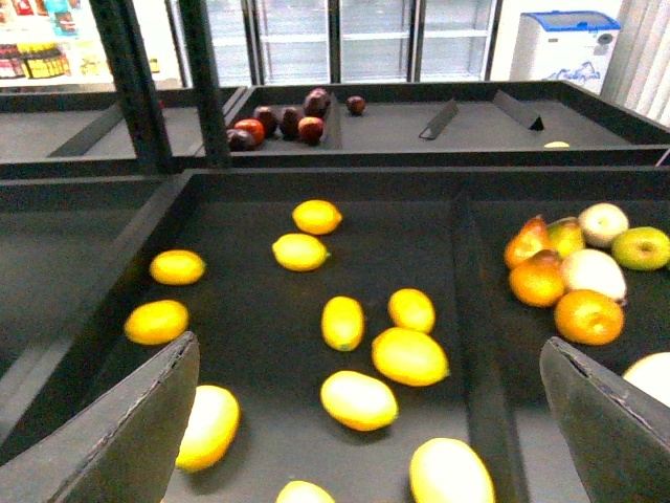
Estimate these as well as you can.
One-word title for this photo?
Produce
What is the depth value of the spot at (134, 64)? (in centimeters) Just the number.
80.4
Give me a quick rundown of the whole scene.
Dark, mostly empty display bins hold scattered yellow fruit in the middle, with orange, green and pale produce on the right and dark red ones in the bin behind. Two grey gripper fingers come in from the lower left and right. Windows, a white freezer and shelves of bottles are in the background.
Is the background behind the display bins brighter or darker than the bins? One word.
Brighter
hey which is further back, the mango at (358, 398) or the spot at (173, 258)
spot at (173, 258)
